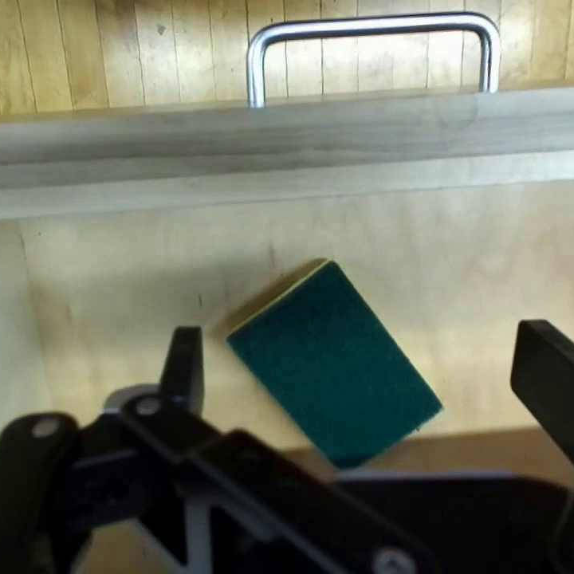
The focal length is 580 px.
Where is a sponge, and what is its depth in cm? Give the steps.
Position in the image: (336, 367)
Endpoints: (270, 287), (390, 446)
Apparent size = sqrt((390 - 270)^2 + (446 - 287)^2) = 199 px
Real size ≈ 11.1 cm
Depth = focal length * real size / apparent size = 580 * 11.1 / 199 = 32.4 cm
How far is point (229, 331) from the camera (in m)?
0.315
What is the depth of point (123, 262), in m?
0.301
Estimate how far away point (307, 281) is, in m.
0.293
